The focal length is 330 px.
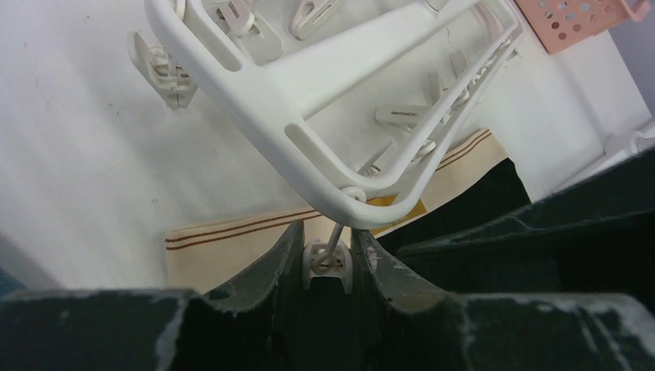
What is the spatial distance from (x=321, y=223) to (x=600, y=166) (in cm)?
34.7

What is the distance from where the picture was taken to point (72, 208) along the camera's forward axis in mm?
161

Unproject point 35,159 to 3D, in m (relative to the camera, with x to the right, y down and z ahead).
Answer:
(-0.143, -0.013, 0.159)

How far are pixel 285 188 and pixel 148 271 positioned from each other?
0.290 ft

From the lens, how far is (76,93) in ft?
0.568

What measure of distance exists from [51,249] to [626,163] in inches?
9.26

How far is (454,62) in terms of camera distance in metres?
0.322

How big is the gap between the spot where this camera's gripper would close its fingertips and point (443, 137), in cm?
7.5

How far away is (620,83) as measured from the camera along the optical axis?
1.598ft

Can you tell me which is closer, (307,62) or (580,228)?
(580,228)

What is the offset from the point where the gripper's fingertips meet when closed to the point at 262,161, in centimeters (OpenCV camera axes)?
(-4.3, -3.5, 6.1)

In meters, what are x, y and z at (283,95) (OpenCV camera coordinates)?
(-0.018, -0.034, 0.123)

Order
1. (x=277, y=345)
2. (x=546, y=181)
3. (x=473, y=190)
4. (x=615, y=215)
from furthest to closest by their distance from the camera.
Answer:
(x=546, y=181) → (x=473, y=190) → (x=615, y=215) → (x=277, y=345)

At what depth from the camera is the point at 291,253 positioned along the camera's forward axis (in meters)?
0.103

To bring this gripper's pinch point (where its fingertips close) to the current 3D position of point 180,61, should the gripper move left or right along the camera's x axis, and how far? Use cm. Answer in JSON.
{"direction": "left", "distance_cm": 4.7}

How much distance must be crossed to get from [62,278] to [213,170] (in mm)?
87

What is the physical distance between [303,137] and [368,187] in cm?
3.1

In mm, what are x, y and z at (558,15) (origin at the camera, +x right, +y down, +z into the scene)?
(258, -195, 378)

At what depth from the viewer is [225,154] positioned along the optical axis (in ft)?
0.660

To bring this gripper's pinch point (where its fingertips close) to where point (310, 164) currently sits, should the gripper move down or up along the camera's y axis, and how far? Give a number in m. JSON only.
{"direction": "up", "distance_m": 0.026}

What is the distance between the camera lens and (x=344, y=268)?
139mm

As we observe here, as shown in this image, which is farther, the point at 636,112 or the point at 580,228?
the point at 636,112

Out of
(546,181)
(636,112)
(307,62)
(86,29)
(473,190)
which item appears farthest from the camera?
(636,112)

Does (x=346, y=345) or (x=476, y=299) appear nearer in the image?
(x=476, y=299)

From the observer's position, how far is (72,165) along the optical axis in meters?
0.165

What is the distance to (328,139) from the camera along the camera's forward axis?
237 mm

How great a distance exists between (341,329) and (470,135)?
21.0 cm
